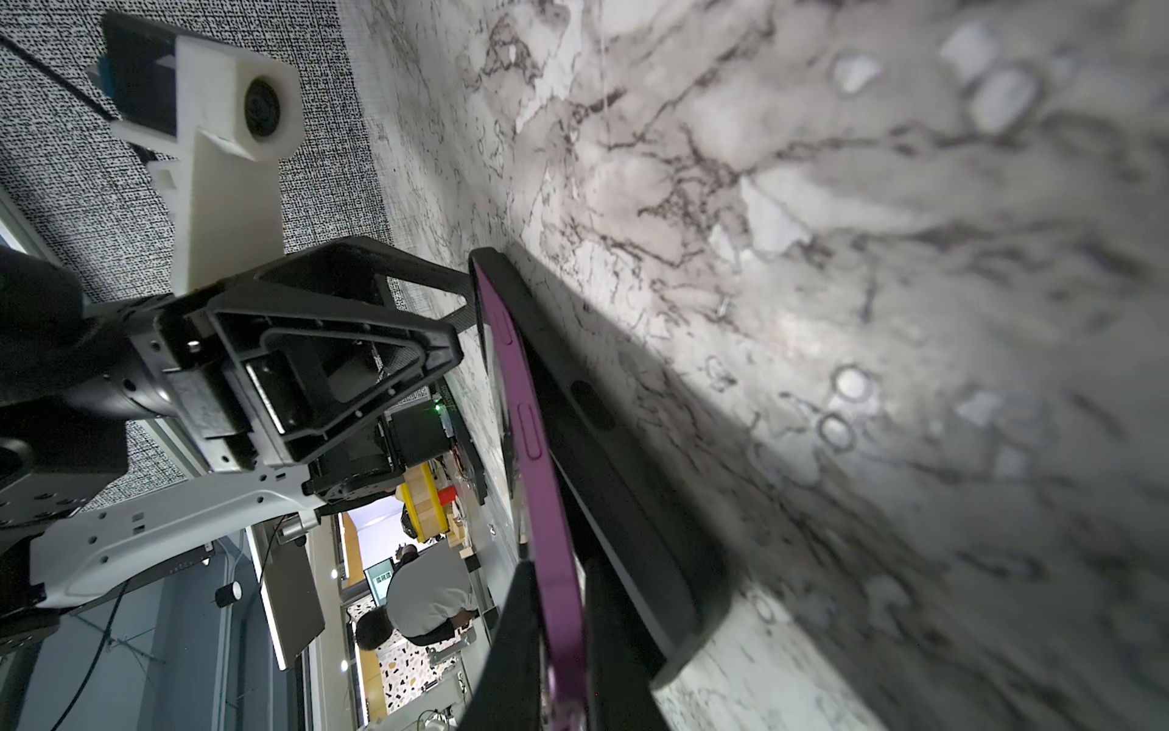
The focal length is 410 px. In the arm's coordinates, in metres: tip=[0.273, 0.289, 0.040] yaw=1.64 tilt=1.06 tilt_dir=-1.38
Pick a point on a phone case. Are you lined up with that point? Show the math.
Phone case: at (634, 482)
Going straight down, the gripper lands at: (673, 518)
Gap right in the image ≈ -0.004 m
Gap up in the image ≈ 0.016 m
Image right, in the arm's axes = (cos(yaw), sin(yaw)) = (cos(1.64), sin(1.64)) = (-0.069, 0.998)
Image up, in the arm's axes = (-sin(yaw), cos(yaw)) = (-0.998, -0.069)
Move = gap right × image right + gap up × image up = -0.004 × (-0.069, 0.998) + 0.016 × (-0.998, -0.069) = (-0.016, -0.005) m
New position = tip + move = (0.273, 0.289) + (-0.016, -0.005) = (0.257, 0.284) m
Length of the move = √((-0.016)² + (-0.005)²) = 0.017 m
Lined up (within 0.02 m)? 0.017 < 0.02, so yes
